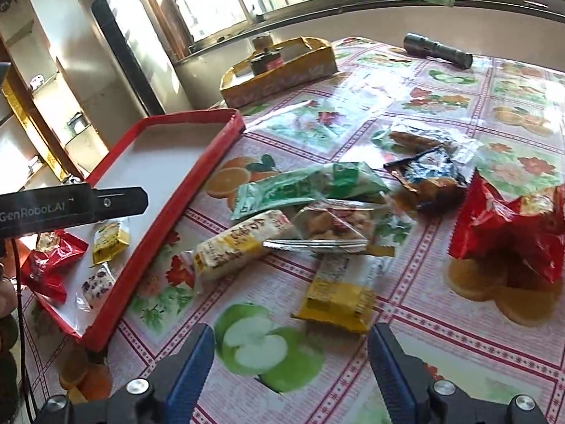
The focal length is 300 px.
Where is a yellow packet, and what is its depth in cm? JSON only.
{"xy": [339, 296], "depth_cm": 17.3}
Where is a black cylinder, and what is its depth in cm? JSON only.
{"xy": [417, 46], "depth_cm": 44.6}
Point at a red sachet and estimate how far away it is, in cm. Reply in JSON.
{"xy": [529, 225], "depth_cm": 13.2}
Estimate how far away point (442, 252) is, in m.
0.185
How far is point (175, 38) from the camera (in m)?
1.560
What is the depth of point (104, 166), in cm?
35.5
